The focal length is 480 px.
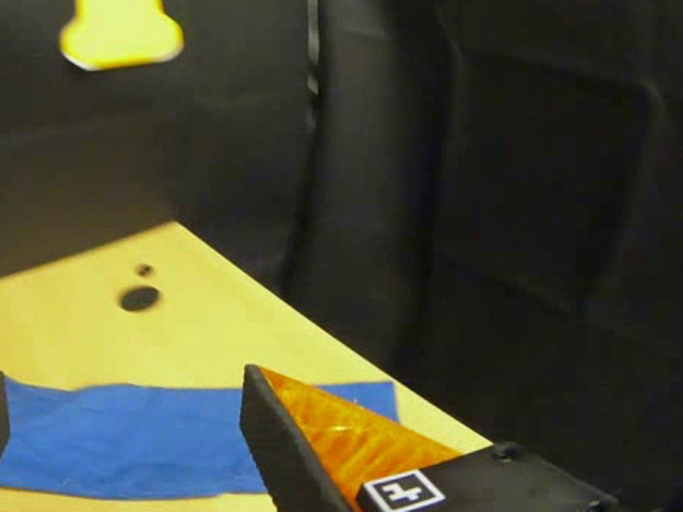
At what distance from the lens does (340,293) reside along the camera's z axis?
1.003 m

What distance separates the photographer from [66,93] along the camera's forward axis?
53.6 centimetres

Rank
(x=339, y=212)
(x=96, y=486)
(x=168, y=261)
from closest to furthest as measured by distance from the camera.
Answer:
(x=96, y=486) < (x=168, y=261) < (x=339, y=212)

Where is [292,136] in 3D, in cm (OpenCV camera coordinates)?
(-9.3, -27.2, 93.3)

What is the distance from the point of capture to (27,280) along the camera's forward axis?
0.552 meters

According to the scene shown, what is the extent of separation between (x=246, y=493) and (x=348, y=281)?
66.0 centimetres

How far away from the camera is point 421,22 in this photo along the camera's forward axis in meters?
0.766

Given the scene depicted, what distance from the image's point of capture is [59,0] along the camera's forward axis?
1.513 feet

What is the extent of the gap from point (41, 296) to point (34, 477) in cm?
31.1

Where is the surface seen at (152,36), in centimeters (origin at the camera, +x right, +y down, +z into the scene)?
(-26.1, -37.8, 59.8)

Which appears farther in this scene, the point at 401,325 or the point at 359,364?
the point at 401,325

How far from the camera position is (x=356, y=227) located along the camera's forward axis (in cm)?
94.8

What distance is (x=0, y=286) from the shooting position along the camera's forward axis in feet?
1.726

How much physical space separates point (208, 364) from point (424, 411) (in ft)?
0.771

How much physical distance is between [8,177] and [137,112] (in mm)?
233

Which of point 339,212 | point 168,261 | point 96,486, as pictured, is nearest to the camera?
point 96,486

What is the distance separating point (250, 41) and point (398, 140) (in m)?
0.341

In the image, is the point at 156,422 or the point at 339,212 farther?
the point at 339,212

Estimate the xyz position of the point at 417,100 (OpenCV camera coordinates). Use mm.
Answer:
(160, -304, 838)

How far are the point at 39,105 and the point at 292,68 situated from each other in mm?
503

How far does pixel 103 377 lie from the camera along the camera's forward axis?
17.15 inches

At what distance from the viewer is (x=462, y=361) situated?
912 millimetres
